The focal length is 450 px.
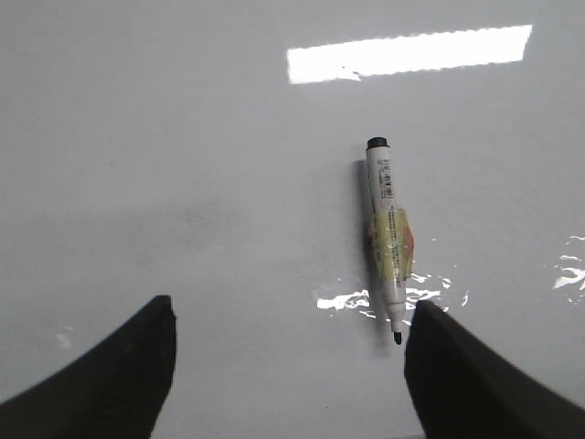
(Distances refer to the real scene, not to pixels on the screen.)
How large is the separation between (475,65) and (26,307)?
1.126 feet

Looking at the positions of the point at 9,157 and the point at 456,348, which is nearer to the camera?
the point at 456,348

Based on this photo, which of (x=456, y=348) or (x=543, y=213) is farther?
(x=543, y=213)

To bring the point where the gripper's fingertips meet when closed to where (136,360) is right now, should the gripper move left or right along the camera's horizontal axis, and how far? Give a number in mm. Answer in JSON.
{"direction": "left", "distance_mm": 30}

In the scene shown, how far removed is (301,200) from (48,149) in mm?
170

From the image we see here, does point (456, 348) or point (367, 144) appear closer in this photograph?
point (456, 348)

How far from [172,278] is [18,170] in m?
0.122

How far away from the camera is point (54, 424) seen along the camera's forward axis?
62 millimetres

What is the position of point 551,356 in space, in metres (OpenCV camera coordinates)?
(0.173, 0.104, 0.304)

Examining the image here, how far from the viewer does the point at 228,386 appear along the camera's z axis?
11.36 inches

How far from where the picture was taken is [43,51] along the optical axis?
30.8 cm

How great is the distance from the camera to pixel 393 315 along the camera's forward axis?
27.9cm

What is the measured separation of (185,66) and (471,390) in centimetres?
28.5

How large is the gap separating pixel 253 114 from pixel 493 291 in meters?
0.203

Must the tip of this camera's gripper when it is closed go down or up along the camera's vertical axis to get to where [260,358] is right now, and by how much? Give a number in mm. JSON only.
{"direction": "down", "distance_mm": 68}

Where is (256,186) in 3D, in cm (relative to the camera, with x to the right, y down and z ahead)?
(-2.5, -1.0, 30.6)

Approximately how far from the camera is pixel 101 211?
0.297 meters

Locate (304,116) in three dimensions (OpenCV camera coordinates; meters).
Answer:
(0.008, -0.059, 0.315)

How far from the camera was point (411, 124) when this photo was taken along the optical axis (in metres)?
0.319

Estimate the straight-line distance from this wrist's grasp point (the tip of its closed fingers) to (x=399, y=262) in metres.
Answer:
0.177

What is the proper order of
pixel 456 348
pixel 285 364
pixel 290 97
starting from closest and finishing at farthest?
1. pixel 456 348
2. pixel 285 364
3. pixel 290 97

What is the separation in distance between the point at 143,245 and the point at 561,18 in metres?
0.340

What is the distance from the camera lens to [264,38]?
320 millimetres

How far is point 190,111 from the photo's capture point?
0.310m

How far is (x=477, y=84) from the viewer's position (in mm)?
325

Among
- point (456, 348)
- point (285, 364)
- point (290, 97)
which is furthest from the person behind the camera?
point (290, 97)

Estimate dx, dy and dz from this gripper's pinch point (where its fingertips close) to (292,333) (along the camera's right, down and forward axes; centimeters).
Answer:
(0.0, 5.3, 17.9)
